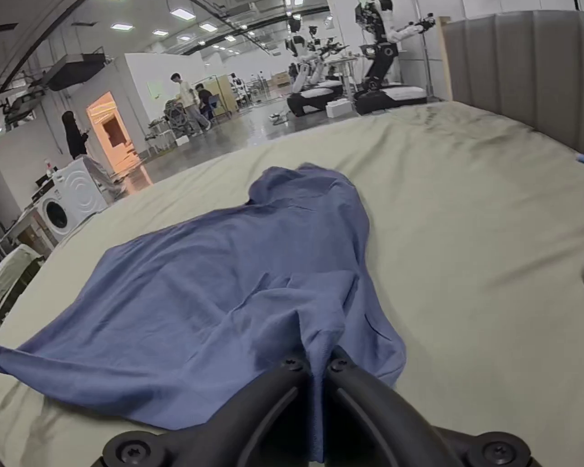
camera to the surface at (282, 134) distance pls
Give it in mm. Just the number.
3265
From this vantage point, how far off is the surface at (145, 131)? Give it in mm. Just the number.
6255
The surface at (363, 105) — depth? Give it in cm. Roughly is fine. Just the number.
220
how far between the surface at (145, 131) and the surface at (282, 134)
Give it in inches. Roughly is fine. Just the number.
208
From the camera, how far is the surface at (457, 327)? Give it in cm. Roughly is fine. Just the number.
19
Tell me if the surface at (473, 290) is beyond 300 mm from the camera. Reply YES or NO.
NO
